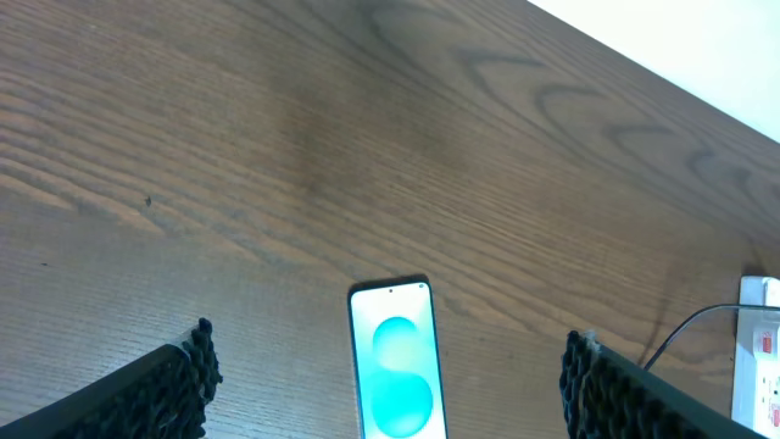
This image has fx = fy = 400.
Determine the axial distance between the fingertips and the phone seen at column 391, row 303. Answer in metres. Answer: Approx. 0.205 m.
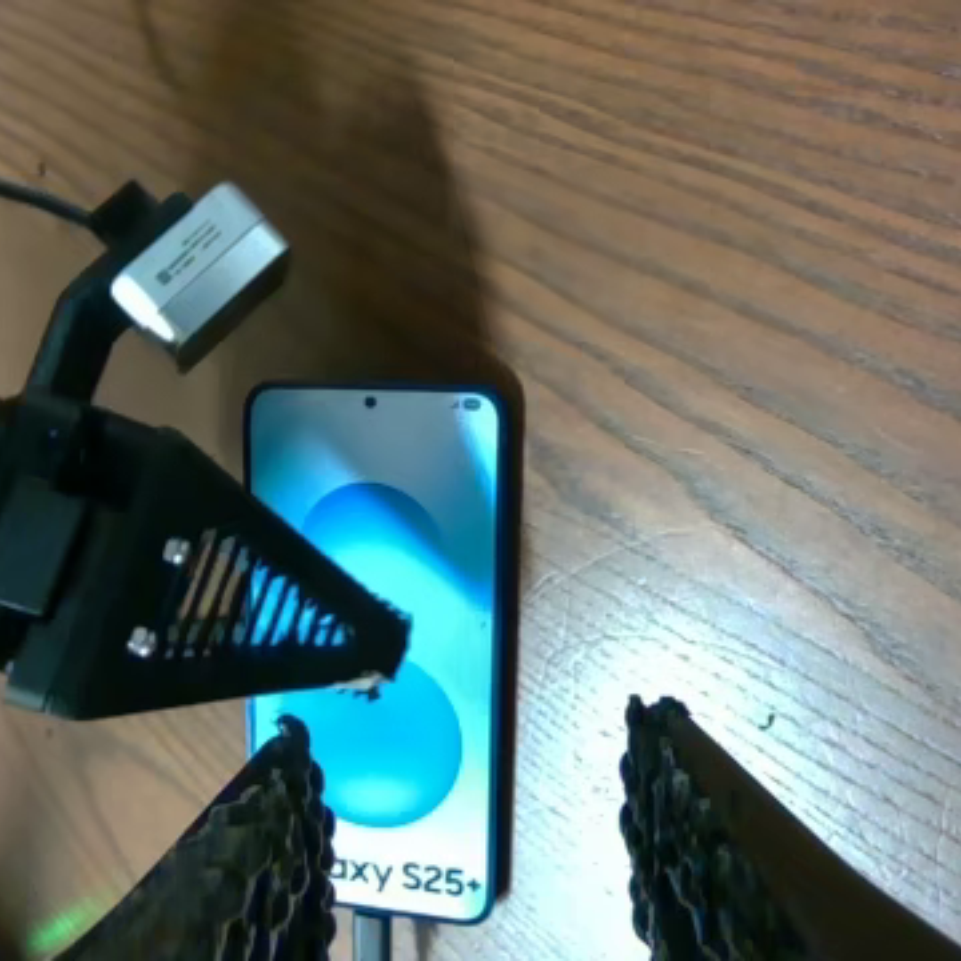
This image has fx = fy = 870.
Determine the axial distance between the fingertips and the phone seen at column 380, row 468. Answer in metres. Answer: Approx. 0.157 m.
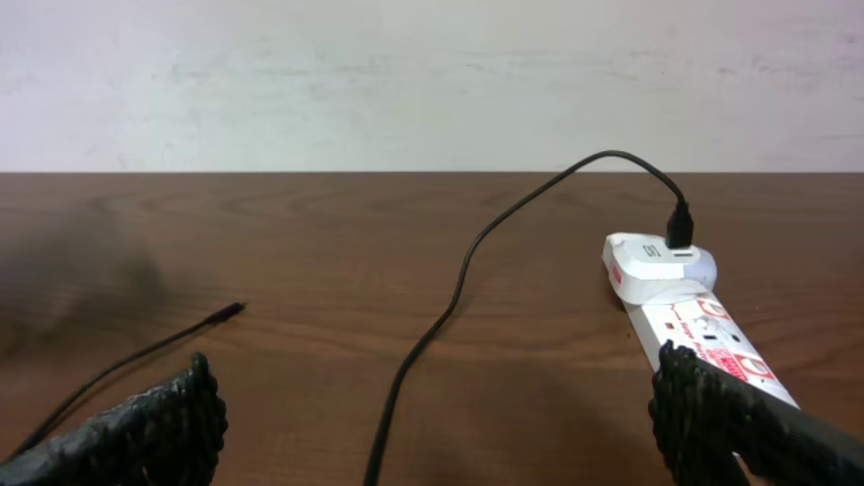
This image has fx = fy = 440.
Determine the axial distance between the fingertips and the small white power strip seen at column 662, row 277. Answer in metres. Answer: Approx. 0.202 m.
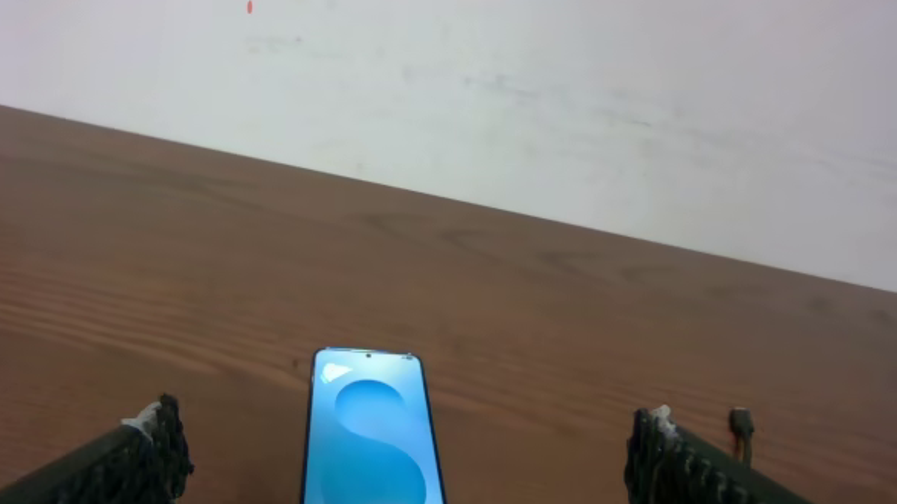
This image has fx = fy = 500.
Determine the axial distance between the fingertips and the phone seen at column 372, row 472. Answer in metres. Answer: Approx. 0.121 m.
